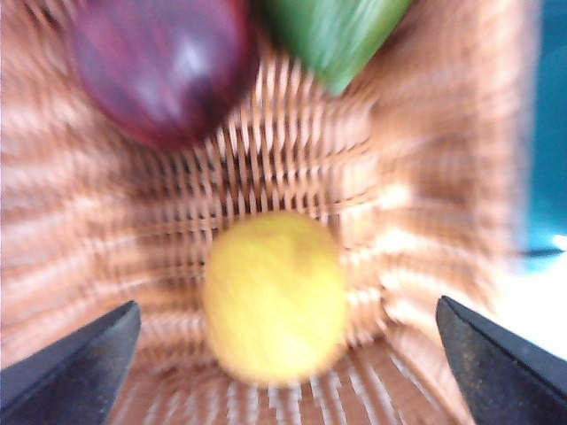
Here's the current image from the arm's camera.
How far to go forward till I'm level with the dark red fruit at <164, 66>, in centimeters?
1.6

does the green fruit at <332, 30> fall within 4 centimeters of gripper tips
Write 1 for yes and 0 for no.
0

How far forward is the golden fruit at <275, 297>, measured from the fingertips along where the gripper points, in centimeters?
1.6

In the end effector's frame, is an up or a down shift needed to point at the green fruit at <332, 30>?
up

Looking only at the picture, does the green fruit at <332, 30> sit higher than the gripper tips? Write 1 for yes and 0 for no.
1

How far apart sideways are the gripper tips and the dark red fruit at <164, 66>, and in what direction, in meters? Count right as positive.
-0.036

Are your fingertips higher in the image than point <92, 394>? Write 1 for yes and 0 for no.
1

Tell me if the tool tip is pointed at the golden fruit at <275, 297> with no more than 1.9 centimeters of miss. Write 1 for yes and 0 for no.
1

